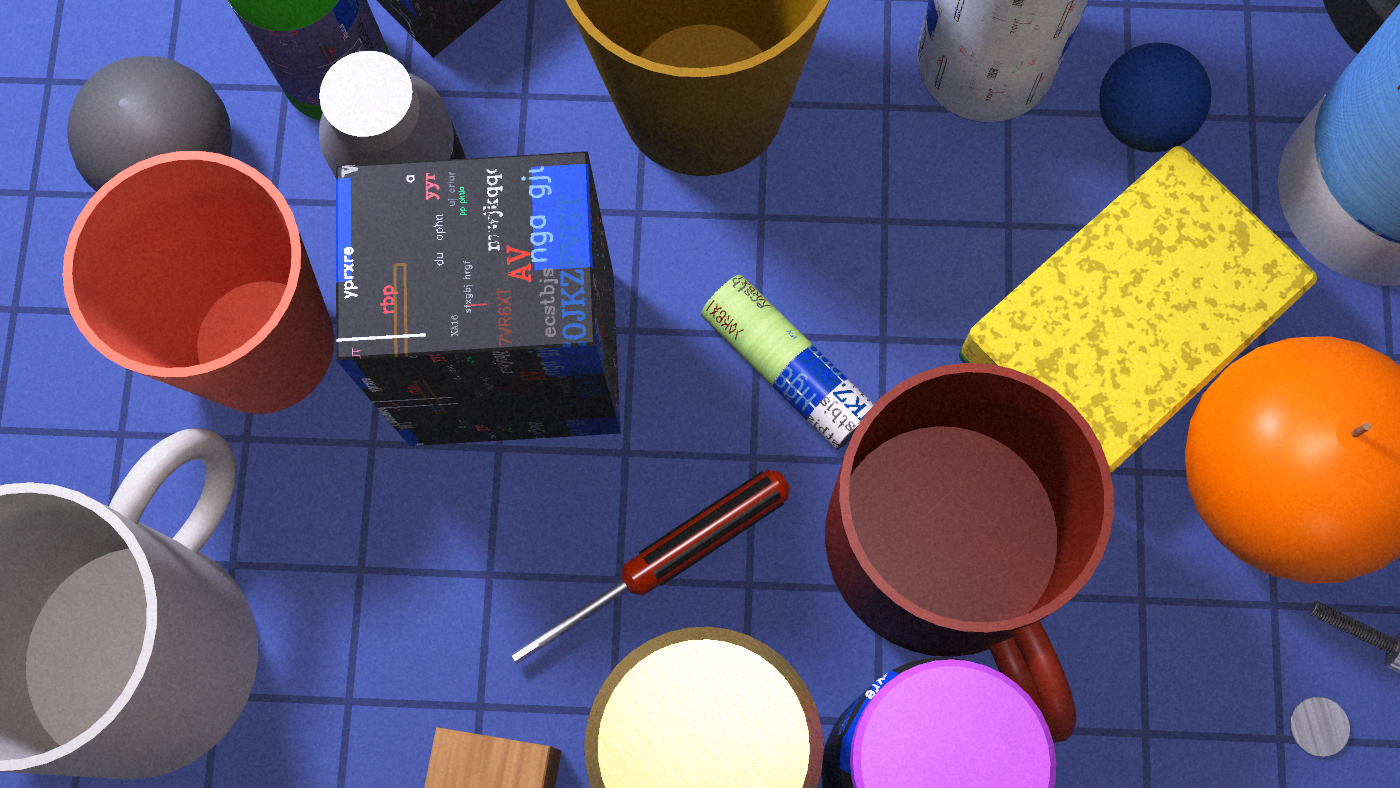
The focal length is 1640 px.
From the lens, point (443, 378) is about 51.0 cm away.
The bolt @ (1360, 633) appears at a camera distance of 56.6 cm.
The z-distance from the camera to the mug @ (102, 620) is 57.9 cm.
